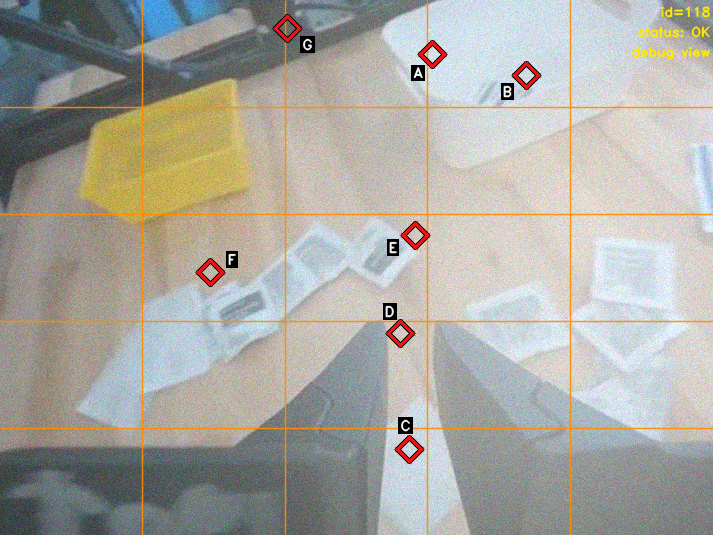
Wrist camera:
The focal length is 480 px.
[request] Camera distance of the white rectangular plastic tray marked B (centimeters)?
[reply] 46.2 cm
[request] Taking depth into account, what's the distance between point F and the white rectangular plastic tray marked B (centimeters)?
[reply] 35.0 cm
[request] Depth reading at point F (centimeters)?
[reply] 42.2 cm
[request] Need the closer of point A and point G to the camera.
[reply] point A
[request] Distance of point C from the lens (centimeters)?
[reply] 29.8 cm
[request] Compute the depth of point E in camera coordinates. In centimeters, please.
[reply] 39.0 cm
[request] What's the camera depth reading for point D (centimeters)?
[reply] 34.5 cm
